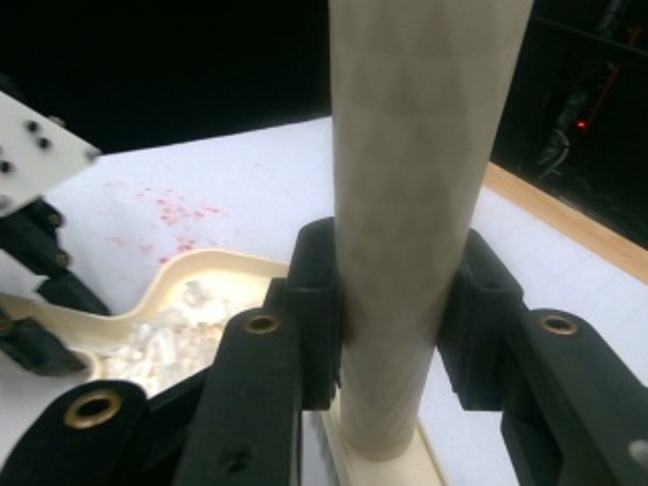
Q1. Depth of the spot at (160, 355) from the viewer?
A1. 25.5 centimeters

Q2. Depth ordering question: the spot at (314, 148) in front of the spot at (630, 363) relative to the camera?
A2. no

Q3. Report the depth value at the spot at (450, 233).
A3. 7.3 centimeters

Q4. For this image, determine the depth of the spot at (375, 154).
A4. 6.3 centimeters

Q5. Give me the depth of the spot at (280, 185).
A5. 42.1 centimeters

Q6. How far back from the lens is the spot at (314, 201)?
A6. 40.6 centimeters

